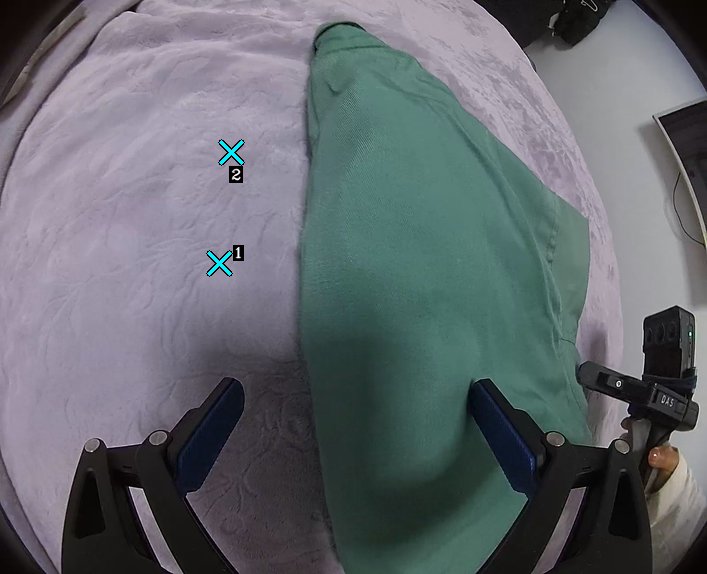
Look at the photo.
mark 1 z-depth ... 119 mm.
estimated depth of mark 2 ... 122 mm.
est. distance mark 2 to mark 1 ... 63 mm.
